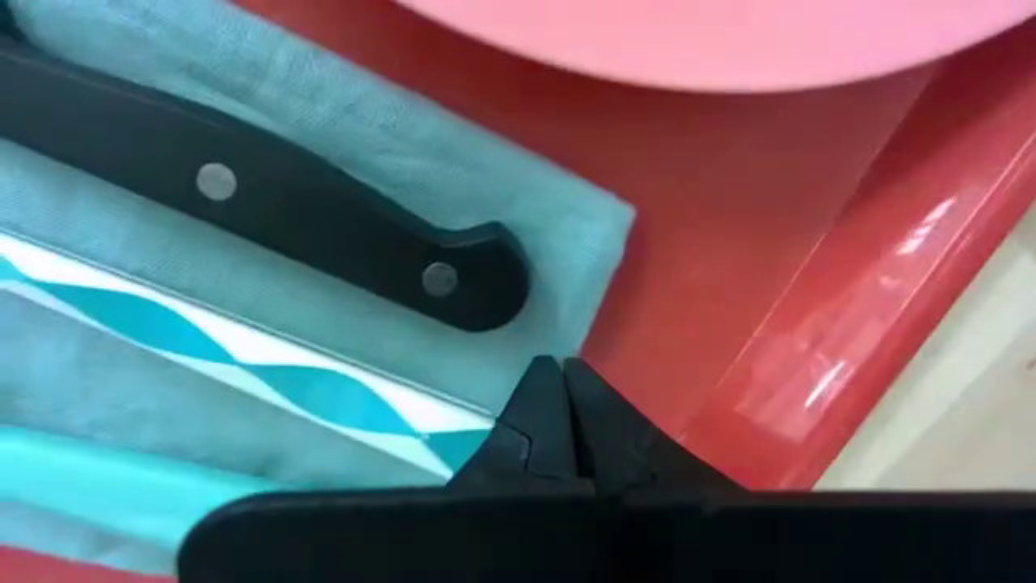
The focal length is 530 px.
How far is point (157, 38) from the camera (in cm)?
8.5
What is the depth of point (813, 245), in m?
0.118
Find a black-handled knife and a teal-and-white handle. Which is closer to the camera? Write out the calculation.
Black-handled knife: at (149, 140), depth ≈ 8.4 cm
Teal-and-white handle: at (379, 410), depth ≈ 10.8 cm
Comparison: 8.4 < 10.8
Closer to the camera: black-handled knife
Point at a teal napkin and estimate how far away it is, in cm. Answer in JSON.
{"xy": [94, 391], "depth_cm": 10.2}
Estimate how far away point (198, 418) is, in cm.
10.7
